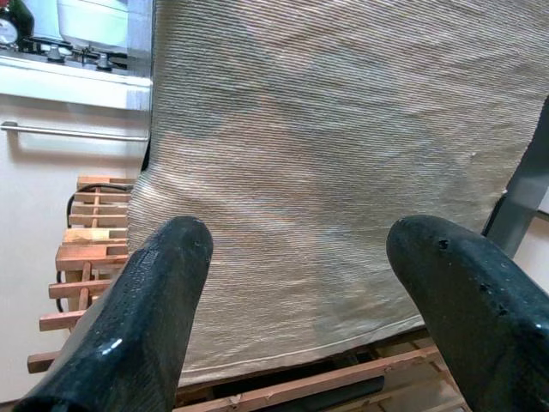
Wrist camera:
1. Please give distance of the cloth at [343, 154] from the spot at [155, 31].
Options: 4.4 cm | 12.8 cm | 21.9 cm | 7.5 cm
12.8 cm
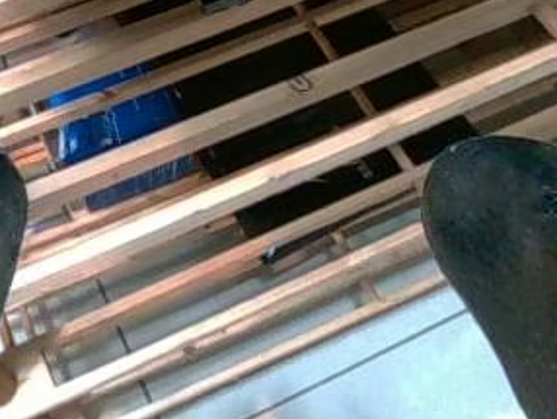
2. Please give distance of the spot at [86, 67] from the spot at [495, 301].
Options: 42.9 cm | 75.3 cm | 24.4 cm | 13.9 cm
24.4 cm
